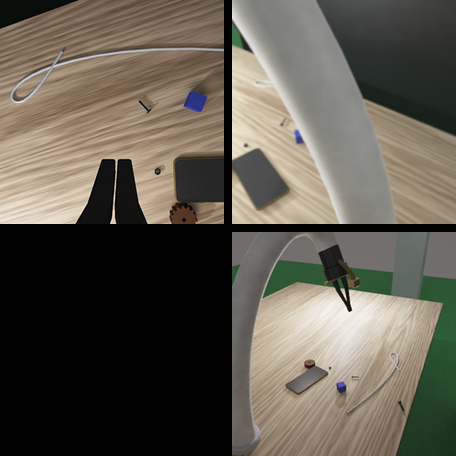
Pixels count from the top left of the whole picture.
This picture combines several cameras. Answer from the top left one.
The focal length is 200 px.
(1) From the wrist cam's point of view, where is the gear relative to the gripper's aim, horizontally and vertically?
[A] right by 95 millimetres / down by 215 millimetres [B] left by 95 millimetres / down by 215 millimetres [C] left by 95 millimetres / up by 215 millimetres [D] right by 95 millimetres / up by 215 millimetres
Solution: A
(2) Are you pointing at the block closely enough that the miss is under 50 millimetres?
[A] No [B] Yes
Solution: A
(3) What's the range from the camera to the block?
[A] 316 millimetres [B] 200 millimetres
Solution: A
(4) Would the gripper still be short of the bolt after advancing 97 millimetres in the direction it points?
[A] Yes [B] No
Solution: A
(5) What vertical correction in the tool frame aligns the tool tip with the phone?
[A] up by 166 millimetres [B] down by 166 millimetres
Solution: B
